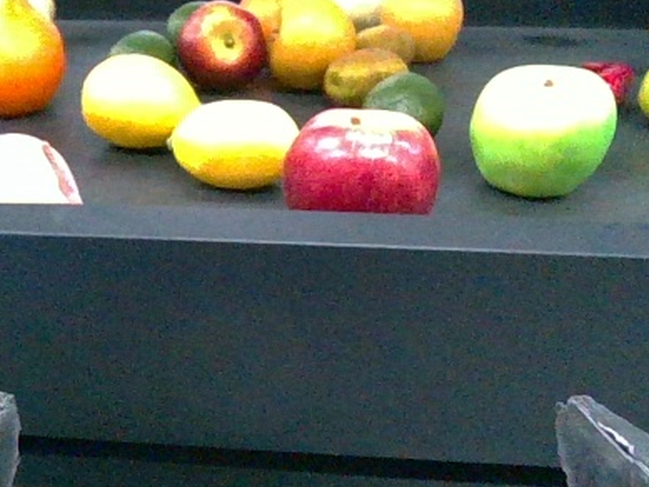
Operator: The green apple near (x=541, y=127): how wide? Tell me briefly.
Robot: Around 81 millimeters across.
Operator: How much is the distance from the green apple near (x=541, y=127) to the red apple near (x=362, y=162)? Tell me briefly.
Robot: My estimate is 129 millimeters.
Operator: Depth-wise, the green apple near (x=541, y=127) or the red apple near (x=362, y=162): which comes first? Tell me briefly.
Robot: the red apple
